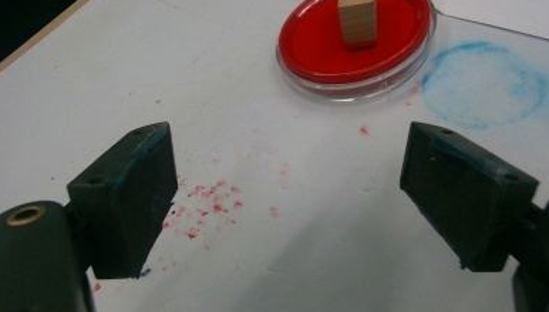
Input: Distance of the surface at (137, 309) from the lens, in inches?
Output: 5 in
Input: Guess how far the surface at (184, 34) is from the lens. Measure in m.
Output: 0.24 m
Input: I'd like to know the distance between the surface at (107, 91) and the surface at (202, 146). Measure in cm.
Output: 12 cm
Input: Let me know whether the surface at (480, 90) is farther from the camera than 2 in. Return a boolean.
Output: true
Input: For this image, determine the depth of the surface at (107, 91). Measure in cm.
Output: 23 cm
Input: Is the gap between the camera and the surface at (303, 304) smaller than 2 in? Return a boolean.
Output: false
